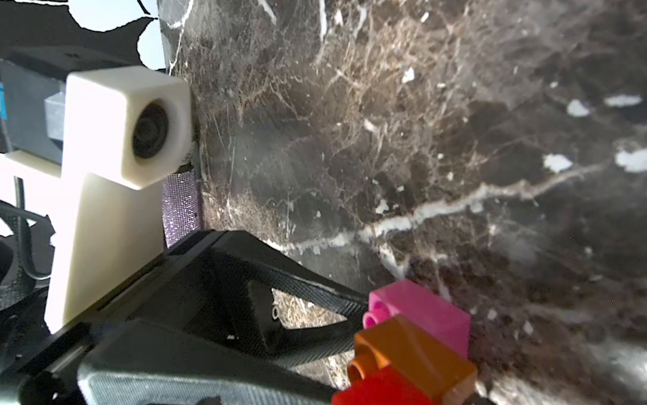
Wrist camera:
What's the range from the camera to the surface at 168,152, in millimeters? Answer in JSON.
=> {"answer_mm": 134}
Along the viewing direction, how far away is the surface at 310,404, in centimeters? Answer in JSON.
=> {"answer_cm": 11}
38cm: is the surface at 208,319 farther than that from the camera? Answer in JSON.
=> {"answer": false}
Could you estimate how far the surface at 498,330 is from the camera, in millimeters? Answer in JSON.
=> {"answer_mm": 118}
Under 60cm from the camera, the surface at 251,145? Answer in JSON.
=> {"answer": true}
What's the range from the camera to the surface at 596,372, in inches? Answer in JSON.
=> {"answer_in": 4}
